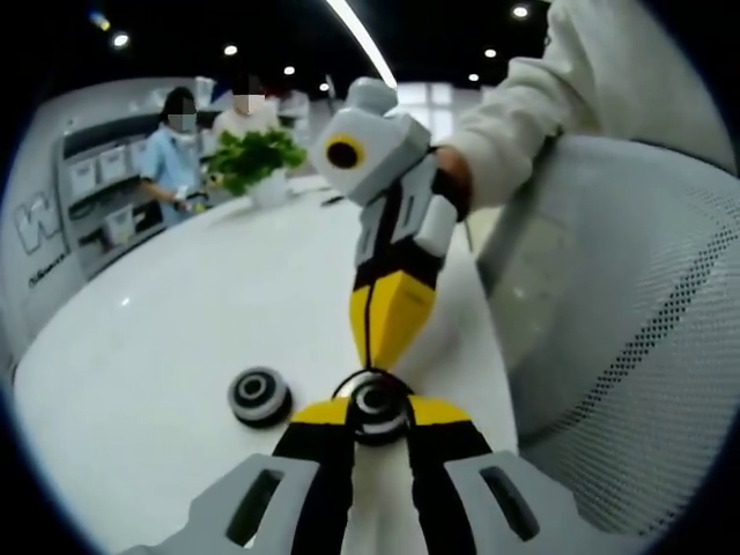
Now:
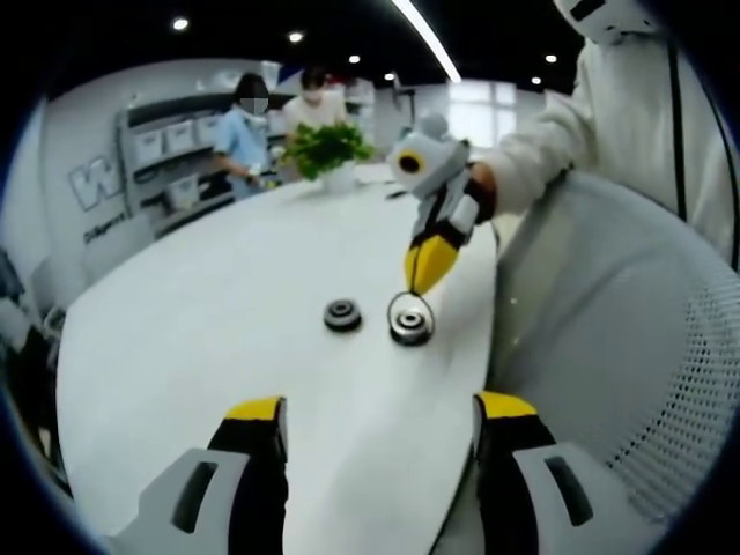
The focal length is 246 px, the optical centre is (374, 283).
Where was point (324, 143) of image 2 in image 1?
[250, 152]
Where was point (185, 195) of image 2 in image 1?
[121, 229]
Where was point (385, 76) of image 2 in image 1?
[320, 87]
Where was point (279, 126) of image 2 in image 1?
[210, 146]
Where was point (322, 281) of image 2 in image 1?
[235, 331]
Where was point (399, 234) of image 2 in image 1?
[340, 252]
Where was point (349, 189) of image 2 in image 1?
[282, 201]
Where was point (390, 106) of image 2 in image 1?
[325, 118]
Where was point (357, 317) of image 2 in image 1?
[283, 400]
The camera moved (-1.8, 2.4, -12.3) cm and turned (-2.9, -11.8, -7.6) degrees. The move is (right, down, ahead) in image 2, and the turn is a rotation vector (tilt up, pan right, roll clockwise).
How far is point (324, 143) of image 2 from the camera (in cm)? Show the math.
Match in image 1: (250, 152)
Lens distortion: too large to triangulate
Estimated depth ≈ 79.8 cm
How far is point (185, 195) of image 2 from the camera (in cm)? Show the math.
Match in image 1: (121, 229)
Lens distortion: too large to triangulate
Estimated depth ≈ 174.5 cm
